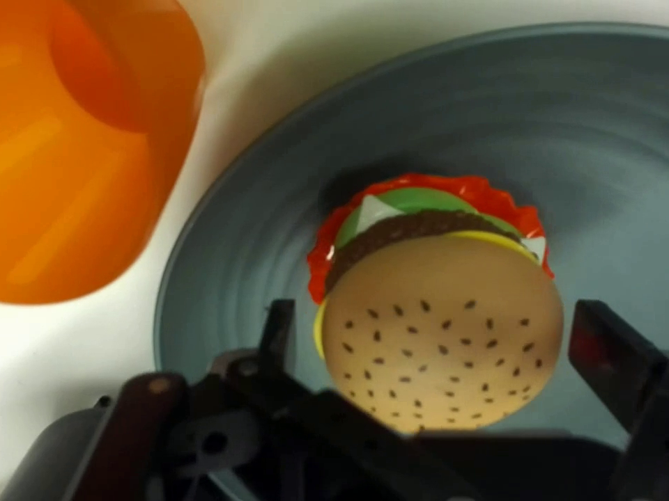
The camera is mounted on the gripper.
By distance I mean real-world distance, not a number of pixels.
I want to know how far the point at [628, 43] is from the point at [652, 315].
roughly 12.1 cm

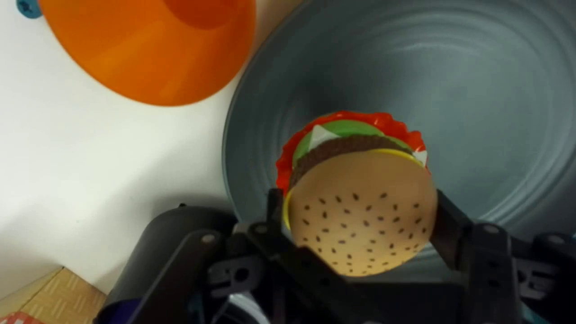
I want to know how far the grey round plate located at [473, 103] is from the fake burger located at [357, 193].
roughly 13.8 cm

